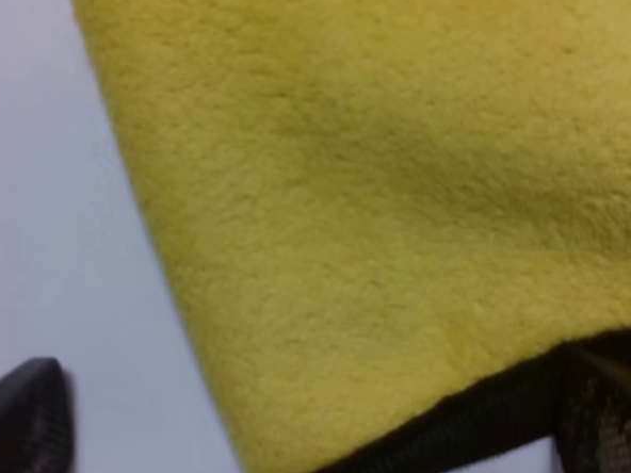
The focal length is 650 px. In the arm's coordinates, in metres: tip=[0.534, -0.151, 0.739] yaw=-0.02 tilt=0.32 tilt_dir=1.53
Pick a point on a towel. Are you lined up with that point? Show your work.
Towel: pixel (378, 168)
Going straight down, the gripper lands at: (305, 398)
Gap right in the picture ≈ 0.012 m
Gap up in the picture ≈ 0.042 m
Picture right, in the arm's axes = (cos(yaw), sin(yaw)) = (cos(-0.02), sin(-0.02)) = (1.000, -0.020)
Picture up, in the arm's axes = (-sin(yaw), cos(yaw)) = (0.020, 1.000)
Move = gap right · picture right + gap up · picture up = 0.012 · (1.000, -0.020) + 0.042 · (0.020, 1.000) = (0.013, 0.042) m
Target = tip + move = (0.534, -0.151) + (0.013, 0.042) = (0.547, -0.109) m
Length of the move = √(0.013² + 0.042²) = 0.044 m
Lined up (within 0.02 m)? 0.044 ≥ 0.02, so no
